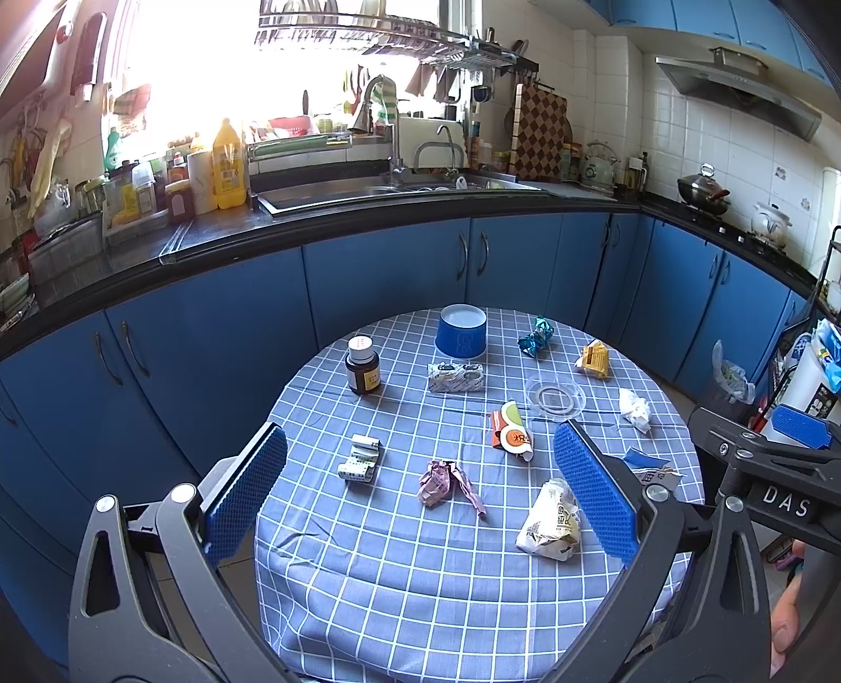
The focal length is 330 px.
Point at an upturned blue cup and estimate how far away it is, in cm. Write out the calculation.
Position in the image: (461, 329)
Edge pixels: (437, 330), (486, 332)
Size in pixels = √((486 − 437)² + (332 − 330)²) = 49 px
Physical size ≈ 7.4 cm
Depth = focal length × physical size / size in pixels = 330 × 7.4 / 49 = 49.8 cm
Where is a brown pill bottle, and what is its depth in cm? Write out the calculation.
Position in the image: (363, 365)
Edge pixels: (360, 335), (363, 395)
Size in pixels = √((363 − 360)² + (395 − 335)²) = 60 px
Physical size ≈ 7.8 cm
Depth = focal length × physical size / size in pixels = 330 × 7.8 / 60 = 42.9 cm
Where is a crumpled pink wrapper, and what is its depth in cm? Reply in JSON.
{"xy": [442, 481], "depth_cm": 30.3}
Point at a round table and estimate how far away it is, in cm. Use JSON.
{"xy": [400, 568], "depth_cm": 23.7}
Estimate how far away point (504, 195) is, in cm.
73.2
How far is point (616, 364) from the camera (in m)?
0.476
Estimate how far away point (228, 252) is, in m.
0.443
